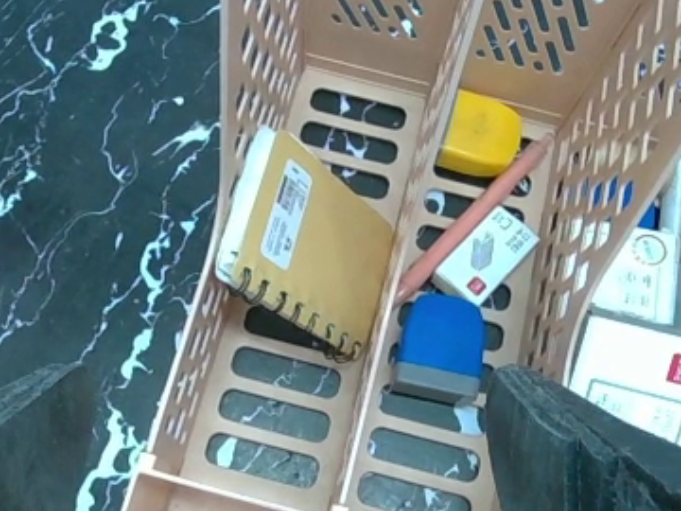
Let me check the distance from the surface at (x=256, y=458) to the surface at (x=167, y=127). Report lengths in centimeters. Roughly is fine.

approx 20 centimeters

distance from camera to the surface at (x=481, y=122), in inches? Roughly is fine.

I'd estimate 17 inches.

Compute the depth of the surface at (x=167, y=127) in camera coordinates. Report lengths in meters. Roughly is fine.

Roughly 0.45 meters from the viewpoint.

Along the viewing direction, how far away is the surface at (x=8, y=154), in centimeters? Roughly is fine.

I'd say 43 centimeters.

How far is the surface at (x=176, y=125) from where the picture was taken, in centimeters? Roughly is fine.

The surface at (x=176, y=125) sits about 45 centimeters away.

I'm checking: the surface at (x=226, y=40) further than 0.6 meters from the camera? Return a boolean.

false

